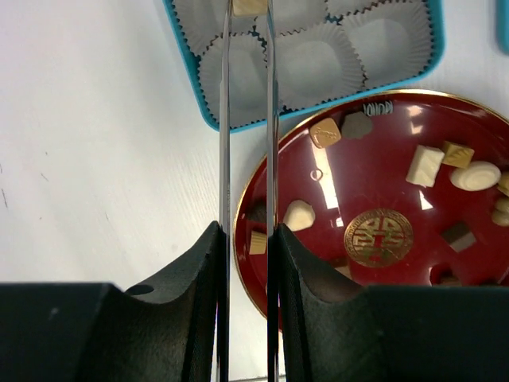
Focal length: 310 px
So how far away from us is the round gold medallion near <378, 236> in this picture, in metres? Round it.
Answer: Roughly 0.33 m.
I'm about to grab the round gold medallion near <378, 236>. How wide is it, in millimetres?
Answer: Roughly 70 mm.
